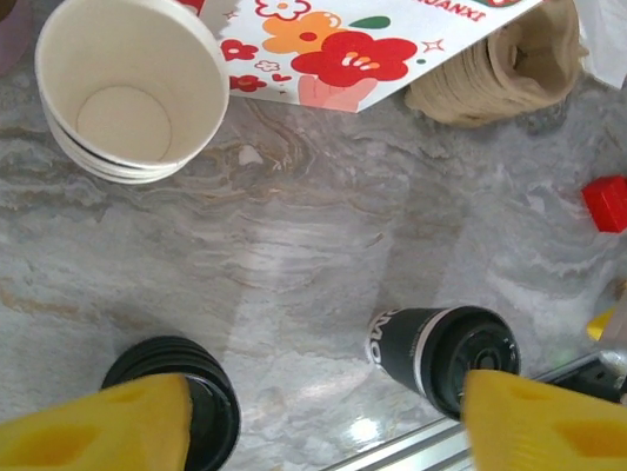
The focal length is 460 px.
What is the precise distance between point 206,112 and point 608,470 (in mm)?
242

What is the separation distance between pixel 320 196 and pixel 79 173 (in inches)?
8.05

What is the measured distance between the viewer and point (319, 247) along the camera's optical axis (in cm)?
43.3

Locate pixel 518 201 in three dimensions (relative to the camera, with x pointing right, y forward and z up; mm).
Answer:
(244, 545, 40)

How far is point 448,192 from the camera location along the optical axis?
50.2cm

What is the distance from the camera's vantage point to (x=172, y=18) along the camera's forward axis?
23.4cm

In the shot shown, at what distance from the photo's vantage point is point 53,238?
0.342 meters

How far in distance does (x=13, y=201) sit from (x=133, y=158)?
10.0 cm

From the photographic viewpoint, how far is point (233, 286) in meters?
0.398

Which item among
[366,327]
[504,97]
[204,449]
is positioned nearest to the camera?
[204,449]

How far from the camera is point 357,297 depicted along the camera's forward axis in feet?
1.470

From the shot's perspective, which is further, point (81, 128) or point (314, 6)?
point (81, 128)

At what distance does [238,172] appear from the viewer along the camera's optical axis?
15.88 inches

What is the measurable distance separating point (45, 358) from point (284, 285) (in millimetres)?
192

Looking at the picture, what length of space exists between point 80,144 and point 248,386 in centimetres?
26.1

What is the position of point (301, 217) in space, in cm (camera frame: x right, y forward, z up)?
(-1.1, 42.7, 1.7)

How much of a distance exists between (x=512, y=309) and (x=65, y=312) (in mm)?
457

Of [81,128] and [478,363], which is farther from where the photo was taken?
[478,363]

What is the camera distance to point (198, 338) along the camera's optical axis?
38.4cm

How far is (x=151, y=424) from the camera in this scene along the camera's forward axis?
7.6 cm

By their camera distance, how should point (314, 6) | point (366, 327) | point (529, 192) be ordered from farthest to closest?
point (529, 192) → point (366, 327) → point (314, 6)

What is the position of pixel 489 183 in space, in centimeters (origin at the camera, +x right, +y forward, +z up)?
(20.3, 52.8, 6.0)

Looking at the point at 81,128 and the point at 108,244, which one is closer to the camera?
the point at 81,128
